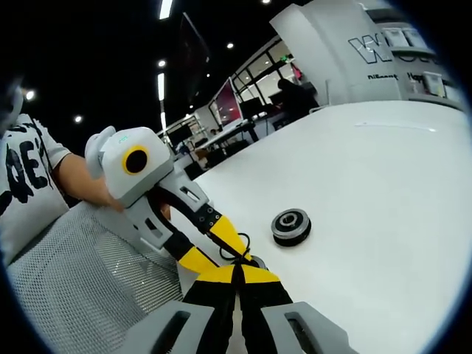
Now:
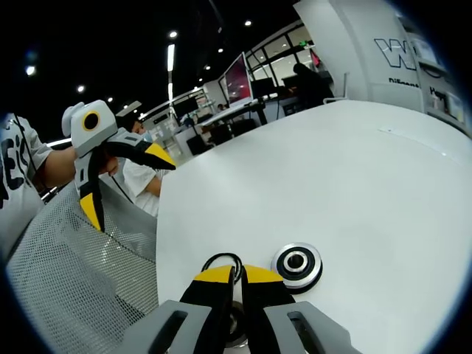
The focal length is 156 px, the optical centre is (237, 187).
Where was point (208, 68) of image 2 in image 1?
[197, 93]
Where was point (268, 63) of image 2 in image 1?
[254, 83]
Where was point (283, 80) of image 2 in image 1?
[270, 97]
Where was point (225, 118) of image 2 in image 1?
[219, 141]
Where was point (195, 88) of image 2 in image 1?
[187, 115]
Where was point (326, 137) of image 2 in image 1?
[309, 142]
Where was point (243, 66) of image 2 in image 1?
[231, 89]
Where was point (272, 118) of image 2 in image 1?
[263, 135]
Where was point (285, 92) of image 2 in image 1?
[272, 109]
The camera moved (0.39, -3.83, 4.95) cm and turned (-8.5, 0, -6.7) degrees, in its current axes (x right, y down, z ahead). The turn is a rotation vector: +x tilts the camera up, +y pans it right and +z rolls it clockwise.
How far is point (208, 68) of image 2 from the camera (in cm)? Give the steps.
In image 1: (197, 93)
Lens distortion: too large to triangulate
Estimated depth ~ 322.0 cm
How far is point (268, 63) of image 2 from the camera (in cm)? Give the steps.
In image 1: (254, 83)
Lens distortion: too large to triangulate
Estimated depth ~ 277.8 cm
